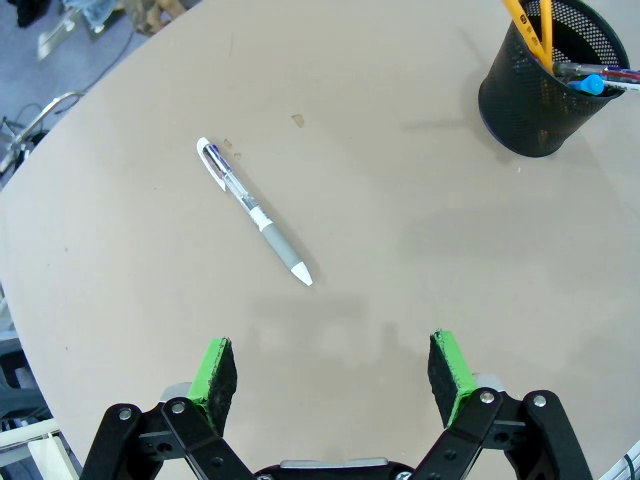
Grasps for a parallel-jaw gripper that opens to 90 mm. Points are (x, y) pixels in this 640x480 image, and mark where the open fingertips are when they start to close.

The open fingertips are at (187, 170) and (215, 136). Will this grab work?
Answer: No

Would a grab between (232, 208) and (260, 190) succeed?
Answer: Yes

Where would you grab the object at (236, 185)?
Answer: [[235, 219], [268, 191]]

